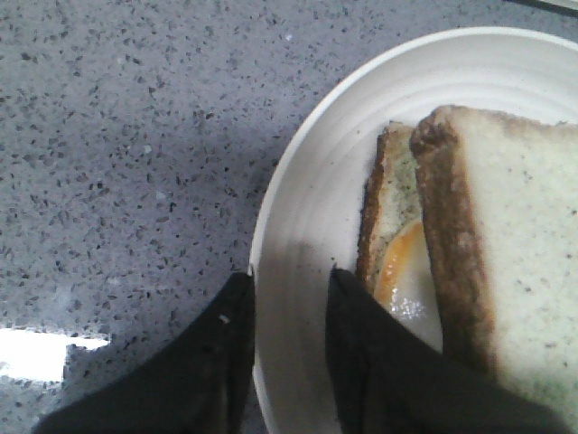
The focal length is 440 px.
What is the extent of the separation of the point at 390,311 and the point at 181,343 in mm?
80

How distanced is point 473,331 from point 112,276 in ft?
0.373

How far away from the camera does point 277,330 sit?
143 mm

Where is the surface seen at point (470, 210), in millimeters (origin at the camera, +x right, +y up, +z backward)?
(49, -4, -121)

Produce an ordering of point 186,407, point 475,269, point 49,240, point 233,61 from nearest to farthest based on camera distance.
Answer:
point 186,407
point 475,269
point 49,240
point 233,61

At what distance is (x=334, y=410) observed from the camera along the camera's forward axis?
0.152 m

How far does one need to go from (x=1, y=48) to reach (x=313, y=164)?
0.387 feet

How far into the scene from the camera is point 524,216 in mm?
126

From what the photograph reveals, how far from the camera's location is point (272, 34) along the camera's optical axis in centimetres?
17.8

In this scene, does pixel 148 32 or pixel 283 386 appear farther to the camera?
pixel 148 32

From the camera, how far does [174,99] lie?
16.6 cm

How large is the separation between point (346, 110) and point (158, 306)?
0.094 metres

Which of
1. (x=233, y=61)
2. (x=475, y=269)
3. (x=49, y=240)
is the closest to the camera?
(x=475, y=269)

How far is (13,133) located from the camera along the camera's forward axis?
0.504ft

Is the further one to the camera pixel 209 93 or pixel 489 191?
pixel 209 93

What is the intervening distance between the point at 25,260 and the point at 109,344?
39 millimetres

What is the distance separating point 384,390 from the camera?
71mm

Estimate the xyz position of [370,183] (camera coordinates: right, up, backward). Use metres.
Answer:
(0.030, 0.005, -0.163)

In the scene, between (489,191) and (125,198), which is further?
(125,198)

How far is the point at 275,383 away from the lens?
0.133 m

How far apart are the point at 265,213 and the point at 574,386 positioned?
9.5 cm

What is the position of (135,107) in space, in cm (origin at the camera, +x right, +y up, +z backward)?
(-5.6, 3.3, -16.3)

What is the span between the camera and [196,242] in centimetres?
15.8
